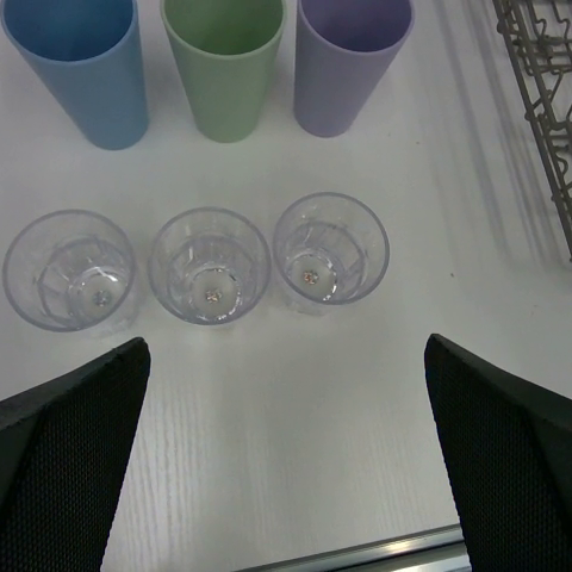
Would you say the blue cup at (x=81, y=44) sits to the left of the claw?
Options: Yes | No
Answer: Yes
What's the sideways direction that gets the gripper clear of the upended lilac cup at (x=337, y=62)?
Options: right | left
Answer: left
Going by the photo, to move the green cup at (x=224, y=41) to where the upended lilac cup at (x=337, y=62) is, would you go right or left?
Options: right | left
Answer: right
